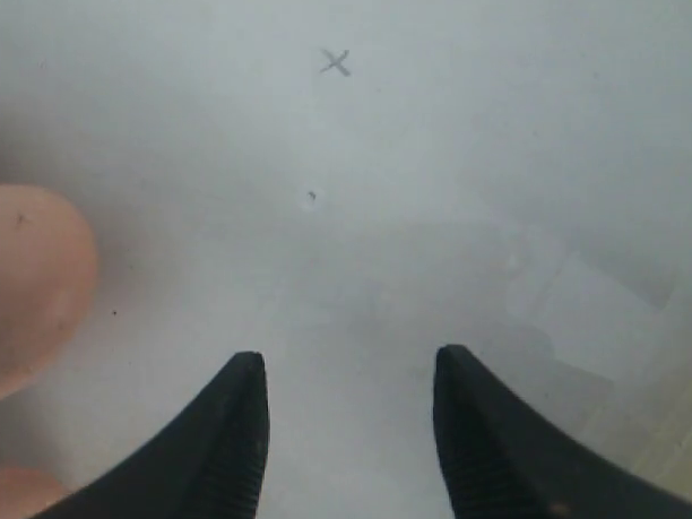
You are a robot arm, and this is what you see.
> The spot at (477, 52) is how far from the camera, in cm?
13.9 centimetres
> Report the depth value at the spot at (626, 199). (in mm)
135 millimetres
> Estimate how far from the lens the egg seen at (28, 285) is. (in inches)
5.3 inches
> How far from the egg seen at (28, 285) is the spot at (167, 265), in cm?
3.3 centimetres
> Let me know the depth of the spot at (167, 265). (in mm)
153 millimetres
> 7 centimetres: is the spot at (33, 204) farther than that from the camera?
Yep
